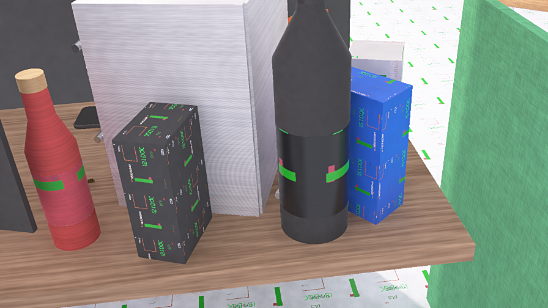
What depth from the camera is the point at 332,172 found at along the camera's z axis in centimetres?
66.0

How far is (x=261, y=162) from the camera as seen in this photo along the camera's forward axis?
0.74m

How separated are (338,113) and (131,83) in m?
0.26

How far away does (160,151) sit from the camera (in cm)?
60.8

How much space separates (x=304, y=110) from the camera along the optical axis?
0.61 meters

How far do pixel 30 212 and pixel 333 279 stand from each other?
107.8cm

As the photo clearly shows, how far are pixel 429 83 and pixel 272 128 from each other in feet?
6.50

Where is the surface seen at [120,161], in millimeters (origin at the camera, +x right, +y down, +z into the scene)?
(-170, 8, 631)

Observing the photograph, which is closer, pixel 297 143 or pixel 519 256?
pixel 297 143

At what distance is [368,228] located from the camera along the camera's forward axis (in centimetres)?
73.2

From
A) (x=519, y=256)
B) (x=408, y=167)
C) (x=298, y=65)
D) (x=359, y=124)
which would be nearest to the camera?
(x=298, y=65)

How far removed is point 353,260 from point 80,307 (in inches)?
42.79

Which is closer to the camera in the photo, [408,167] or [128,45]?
[128,45]

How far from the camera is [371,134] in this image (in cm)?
67.7

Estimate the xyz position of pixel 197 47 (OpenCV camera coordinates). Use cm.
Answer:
(-8.7, -12.2, 65.0)

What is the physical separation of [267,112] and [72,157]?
0.836 feet

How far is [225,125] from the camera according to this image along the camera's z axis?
0.70m

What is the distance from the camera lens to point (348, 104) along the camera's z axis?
2.097 ft

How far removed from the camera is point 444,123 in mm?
2302

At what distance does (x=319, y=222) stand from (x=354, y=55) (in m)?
0.22

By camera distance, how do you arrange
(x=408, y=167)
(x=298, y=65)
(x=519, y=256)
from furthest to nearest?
(x=519, y=256)
(x=408, y=167)
(x=298, y=65)

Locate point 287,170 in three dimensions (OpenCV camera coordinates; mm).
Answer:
(16, 19, 670)
